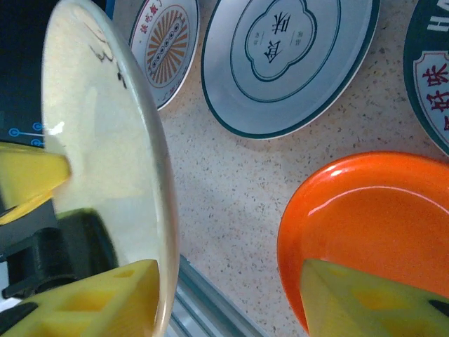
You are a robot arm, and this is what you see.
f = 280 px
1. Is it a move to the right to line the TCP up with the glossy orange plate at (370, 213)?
yes
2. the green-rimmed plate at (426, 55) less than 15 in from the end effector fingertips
yes
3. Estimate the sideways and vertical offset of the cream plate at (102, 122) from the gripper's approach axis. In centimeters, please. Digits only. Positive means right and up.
-6.5, 3.2
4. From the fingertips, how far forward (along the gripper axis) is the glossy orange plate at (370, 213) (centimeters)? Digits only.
9.0
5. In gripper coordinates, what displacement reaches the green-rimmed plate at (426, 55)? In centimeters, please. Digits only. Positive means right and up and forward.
11.7, 6.2, 10.8
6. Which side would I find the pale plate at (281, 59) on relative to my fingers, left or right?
right
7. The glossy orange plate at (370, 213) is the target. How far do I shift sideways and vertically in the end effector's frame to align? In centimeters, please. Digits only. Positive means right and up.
9.9, -3.9
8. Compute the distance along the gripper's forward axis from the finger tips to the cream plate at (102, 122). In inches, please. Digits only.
2.7
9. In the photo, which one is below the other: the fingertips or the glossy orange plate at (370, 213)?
the fingertips
